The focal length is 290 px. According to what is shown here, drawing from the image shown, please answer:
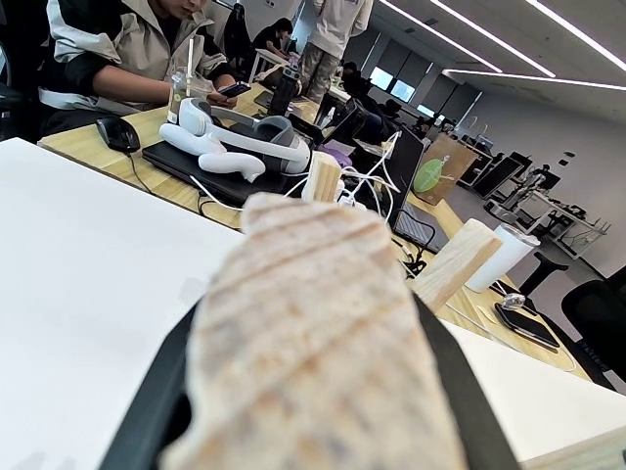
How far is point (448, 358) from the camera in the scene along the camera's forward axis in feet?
0.200

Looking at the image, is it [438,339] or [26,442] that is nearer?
[438,339]

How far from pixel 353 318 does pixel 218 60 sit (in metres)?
1.311

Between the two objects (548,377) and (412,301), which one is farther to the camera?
(548,377)

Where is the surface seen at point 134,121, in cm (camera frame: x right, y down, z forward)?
(-38.7, -26.5, 65.3)

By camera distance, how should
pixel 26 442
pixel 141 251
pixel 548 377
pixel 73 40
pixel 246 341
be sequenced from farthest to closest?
pixel 73 40 > pixel 548 377 > pixel 141 251 > pixel 26 442 > pixel 246 341

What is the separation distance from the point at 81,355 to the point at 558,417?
2.213ft

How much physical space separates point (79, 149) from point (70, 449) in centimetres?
46.7

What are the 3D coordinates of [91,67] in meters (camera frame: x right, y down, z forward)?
(-0.578, -0.463, 0.777)

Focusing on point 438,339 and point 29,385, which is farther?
point 29,385

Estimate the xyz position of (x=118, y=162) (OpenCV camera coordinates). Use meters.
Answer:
(-0.329, -0.139, 0.511)

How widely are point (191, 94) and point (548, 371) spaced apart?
0.965 meters

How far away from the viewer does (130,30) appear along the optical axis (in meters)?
0.825

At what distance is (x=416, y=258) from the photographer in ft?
2.476

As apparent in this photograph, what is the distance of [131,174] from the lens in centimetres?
49.9

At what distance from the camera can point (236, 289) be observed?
0.224ft

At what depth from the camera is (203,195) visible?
542mm

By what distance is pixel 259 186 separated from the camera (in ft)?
2.051

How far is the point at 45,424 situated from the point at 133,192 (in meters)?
0.329

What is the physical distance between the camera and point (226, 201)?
558mm

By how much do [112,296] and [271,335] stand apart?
1.050 feet

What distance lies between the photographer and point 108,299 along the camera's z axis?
306 mm

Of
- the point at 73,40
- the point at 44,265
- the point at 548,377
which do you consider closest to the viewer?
the point at 44,265
